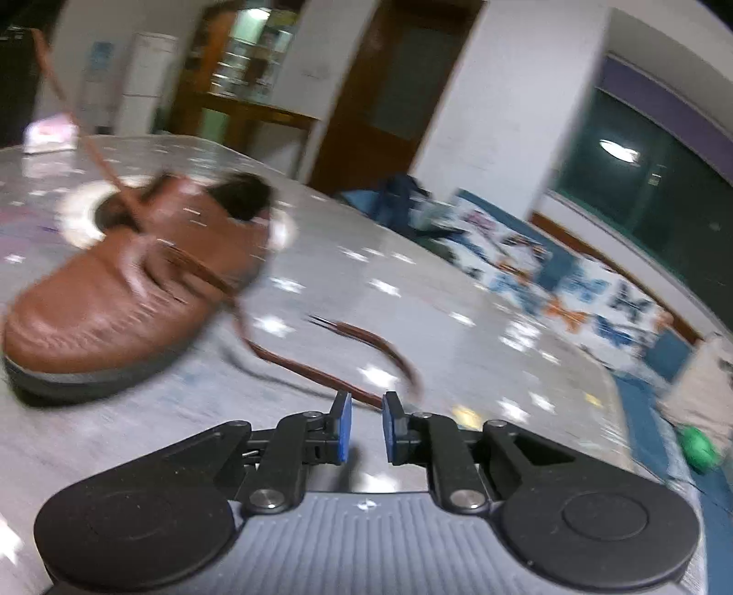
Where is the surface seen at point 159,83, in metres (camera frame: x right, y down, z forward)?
(-2.562, -2.904, 2.878)

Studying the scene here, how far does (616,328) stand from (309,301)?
1675 mm

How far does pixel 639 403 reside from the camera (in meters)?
1.219

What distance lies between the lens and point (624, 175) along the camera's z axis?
182.6 cm

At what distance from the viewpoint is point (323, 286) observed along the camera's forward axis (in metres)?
0.335

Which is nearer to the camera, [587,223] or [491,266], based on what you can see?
[491,266]

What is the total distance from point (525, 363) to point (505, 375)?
0.061 m

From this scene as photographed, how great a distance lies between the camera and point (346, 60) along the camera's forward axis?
6.879 ft

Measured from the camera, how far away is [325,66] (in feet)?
7.232

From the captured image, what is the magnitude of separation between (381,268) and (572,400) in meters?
0.285

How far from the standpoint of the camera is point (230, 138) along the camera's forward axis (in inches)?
75.18

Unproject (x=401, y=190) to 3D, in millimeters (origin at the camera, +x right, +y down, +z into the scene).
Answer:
(143, -517, 1313)

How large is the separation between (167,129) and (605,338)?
17.766ft

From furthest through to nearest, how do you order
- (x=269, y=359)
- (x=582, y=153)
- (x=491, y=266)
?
1. (x=582, y=153)
2. (x=491, y=266)
3. (x=269, y=359)

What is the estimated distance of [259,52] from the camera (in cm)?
261.6

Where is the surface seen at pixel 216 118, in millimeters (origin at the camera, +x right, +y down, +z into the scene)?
(-1825, -2421, 3328)

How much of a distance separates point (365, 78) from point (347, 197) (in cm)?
157.2

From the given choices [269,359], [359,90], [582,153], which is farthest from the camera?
[359,90]

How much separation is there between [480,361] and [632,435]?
3.943 feet

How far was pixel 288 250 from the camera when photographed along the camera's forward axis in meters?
0.378

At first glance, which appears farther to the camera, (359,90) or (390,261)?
(359,90)

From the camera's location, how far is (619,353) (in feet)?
4.407

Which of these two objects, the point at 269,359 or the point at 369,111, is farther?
the point at 369,111
